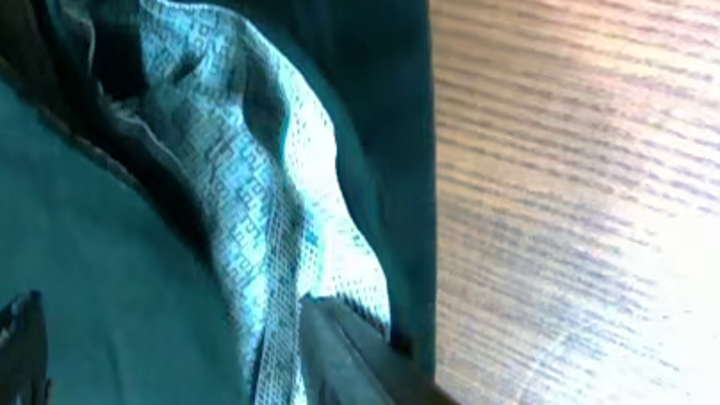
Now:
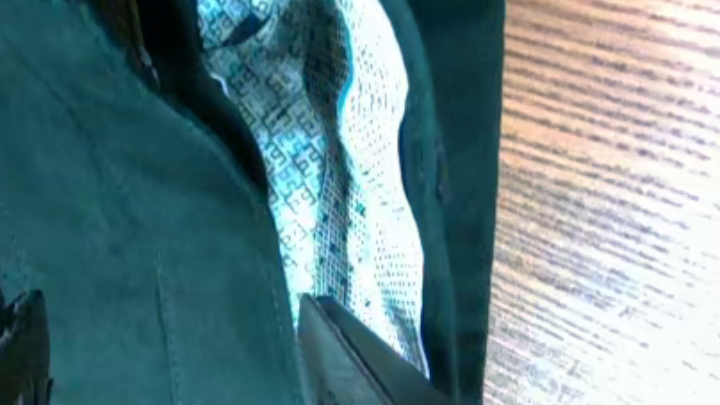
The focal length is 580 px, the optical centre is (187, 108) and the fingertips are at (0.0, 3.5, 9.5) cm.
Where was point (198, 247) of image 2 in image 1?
[142, 294]
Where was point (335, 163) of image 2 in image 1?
[283, 194]
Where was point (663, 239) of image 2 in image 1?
[600, 265]
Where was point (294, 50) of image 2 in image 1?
[233, 85]
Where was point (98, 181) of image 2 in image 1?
[46, 225]
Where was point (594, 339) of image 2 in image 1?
[541, 368]
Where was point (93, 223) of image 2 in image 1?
[45, 266]
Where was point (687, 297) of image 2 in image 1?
[626, 322]
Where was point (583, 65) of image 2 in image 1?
[512, 93]
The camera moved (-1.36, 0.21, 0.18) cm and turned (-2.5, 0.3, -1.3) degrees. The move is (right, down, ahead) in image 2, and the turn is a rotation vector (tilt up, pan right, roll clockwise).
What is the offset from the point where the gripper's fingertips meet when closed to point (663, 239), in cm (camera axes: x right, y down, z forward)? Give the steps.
In image 1: (600, 265)
Lens distortion: small
Without the rotation = (600, 265) rotated by (2.5, -0.3, 1.3) degrees = (588, 247)
Disparity in x = 588 - 663 = -75 px
Pixels from centre = 588 - 187 = 401 px
Depth = (focal length * move right - pixels from centre * move ahead) / disparity = (580 * (-1.36) - 401 * 0.18) / (-75) = (-788.8 - 72.18) / (-75) = -860.98 / (-75) = 11.5 cm
Right of the camera: about 9.6 cm
Down from the camera: about 2.6 cm
From the fingertips = (right, down, depth) - fingertips = (9.6, 2.6, 11.5) - (0.0, 3.5, 9.5) = (9.6, -0.9, 2.0) cm
If I closed now, would that point be between the fingertips? no
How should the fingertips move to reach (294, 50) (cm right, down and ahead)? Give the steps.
In image 1: (233, 85)
Lens distortion: small
Without the rotation = (233, 85) rotated by (2.5, -0.3, 1.3) degrees = (231, 61)
Disparity in x = 231 - 294 = -63 px
Pixels from centre = 231 - 187 = 44 px
Depth = (focal length * move right - pixels from centre * move ahead) / disparity = (580 * (-1.36) - 44 * 0.18) / (-63) = (-788.8 - 7.92) / (-63) = -796.72 / (-63) = 12.6 cm
Right of the camera = (x - centre x) * depth / focal length = (294 - 187) * 12.6 / 580 = 2.3 cm
Down from the camera = (y - centre y) * depth / focal length = (50 - 108) * 12.6 / 580 = -1.3 cm
From the fingertips = (right, down, depth) - fingertips = (2.3, -1.3, 12.6) - (0.0, 3.5, 9.5) = (2.3, -4.8, 3.1) cm
If I closed now, would that point be between the fingertips? no
